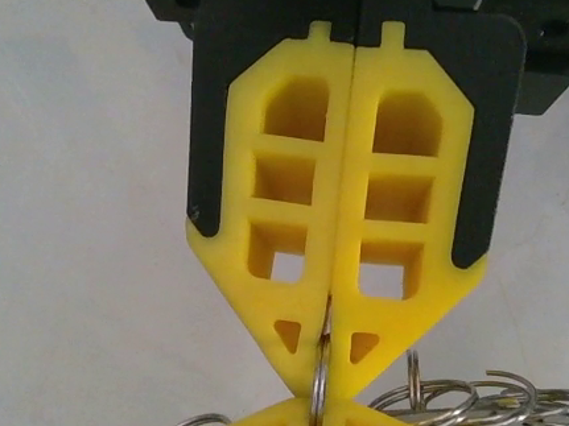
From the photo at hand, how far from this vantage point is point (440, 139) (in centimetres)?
8.2

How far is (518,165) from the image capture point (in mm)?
328

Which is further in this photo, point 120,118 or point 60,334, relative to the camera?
point 120,118

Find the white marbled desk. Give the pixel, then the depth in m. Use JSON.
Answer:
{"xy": [44, 247], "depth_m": 0.354}

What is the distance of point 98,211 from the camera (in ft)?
1.198

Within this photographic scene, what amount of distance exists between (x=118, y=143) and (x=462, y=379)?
0.982 ft

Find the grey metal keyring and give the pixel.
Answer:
(524,417)

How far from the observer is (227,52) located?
0.085 metres

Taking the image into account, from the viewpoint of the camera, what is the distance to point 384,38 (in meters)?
0.080

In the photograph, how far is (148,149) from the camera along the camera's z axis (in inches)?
15.61

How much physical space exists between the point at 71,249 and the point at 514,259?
27.7 centimetres

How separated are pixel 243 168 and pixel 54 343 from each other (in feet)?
0.873

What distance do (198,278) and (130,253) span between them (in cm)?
5.4

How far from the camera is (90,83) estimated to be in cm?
46.3

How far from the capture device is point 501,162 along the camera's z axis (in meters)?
0.081

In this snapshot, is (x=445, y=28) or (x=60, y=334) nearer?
(x=445, y=28)

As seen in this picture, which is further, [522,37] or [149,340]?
[149,340]

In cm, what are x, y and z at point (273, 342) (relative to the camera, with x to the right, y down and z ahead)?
(-0.2, 2.2, 8.9)

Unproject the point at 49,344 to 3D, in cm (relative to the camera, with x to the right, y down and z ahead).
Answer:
(-13.7, 7.7, 30.5)
